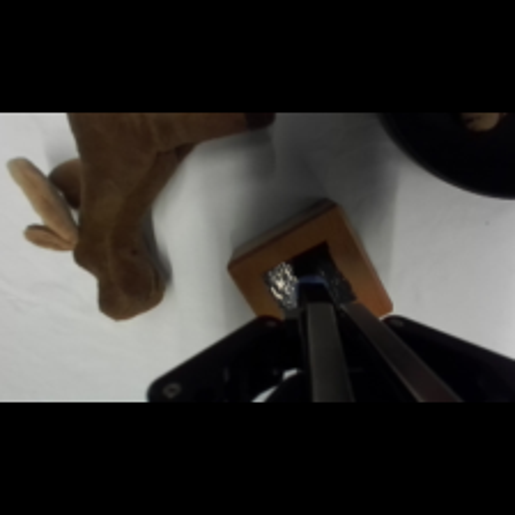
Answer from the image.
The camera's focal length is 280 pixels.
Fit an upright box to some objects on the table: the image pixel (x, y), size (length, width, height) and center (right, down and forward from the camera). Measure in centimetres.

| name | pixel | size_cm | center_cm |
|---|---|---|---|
| brown moose plush toy | [95, 205] | [16.0, 11.4, 5.7] | [-8.4, -5.4, 19.2] |

